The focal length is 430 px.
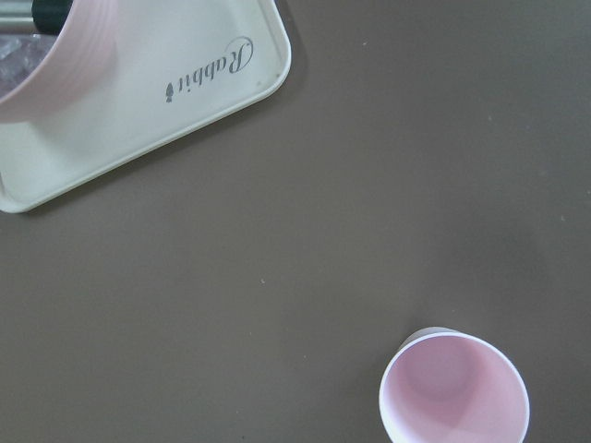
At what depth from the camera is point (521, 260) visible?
0.304m

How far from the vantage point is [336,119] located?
1.115 ft

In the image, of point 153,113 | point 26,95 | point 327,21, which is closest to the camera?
point 26,95

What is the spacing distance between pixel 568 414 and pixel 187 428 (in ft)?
0.921

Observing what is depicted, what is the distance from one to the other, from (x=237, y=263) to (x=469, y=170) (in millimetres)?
191

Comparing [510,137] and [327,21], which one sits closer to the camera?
[510,137]

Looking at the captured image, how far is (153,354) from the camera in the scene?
1.173 feet

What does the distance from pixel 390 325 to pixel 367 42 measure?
220 millimetres

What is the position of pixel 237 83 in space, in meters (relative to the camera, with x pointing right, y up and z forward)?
(-0.048, 0.116, 0.354)

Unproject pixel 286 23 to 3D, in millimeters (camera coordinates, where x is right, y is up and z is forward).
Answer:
(-8, 166, 354)

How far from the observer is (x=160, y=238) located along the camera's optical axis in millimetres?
364

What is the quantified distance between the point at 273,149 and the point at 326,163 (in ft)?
0.147

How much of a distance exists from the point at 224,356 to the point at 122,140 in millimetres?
204

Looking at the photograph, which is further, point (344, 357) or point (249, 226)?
point (249, 226)

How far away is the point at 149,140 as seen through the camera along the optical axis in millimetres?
367

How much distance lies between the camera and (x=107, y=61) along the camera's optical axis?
38.3 centimetres

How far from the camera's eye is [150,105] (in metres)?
0.371

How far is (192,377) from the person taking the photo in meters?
0.349

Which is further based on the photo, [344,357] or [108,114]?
[108,114]

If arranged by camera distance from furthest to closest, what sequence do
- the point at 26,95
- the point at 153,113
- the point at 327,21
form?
the point at 153,113 > the point at 327,21 > the point at 26,95

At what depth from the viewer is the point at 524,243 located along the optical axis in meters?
0.304

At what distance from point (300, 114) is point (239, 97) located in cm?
5.3

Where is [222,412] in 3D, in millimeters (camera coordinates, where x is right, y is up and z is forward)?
(-59, -150, 341)
